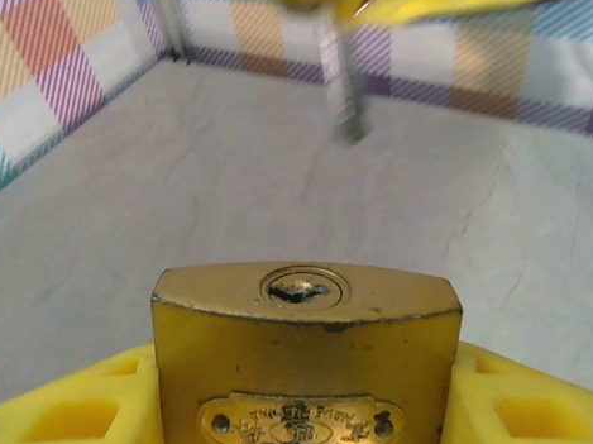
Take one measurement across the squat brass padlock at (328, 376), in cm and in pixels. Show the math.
True size ~ 4.4 cm
Endpoints: (159, 376), (449, 376)
Size in pixels = 449 - 159 = 290 px
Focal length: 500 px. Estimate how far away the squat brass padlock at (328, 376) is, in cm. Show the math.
Distance from the camera = focal length * true size / size in pixels = 500 * 4.4 / 290 = 7.6 cm
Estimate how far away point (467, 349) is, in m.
0.081
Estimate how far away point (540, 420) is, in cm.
6.6
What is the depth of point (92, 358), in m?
0.427
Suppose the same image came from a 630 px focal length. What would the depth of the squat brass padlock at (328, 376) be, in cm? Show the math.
Distance from the camera = focal length * true size / size in pixels = 630 * 4.4 / 290 = 9.6 cm
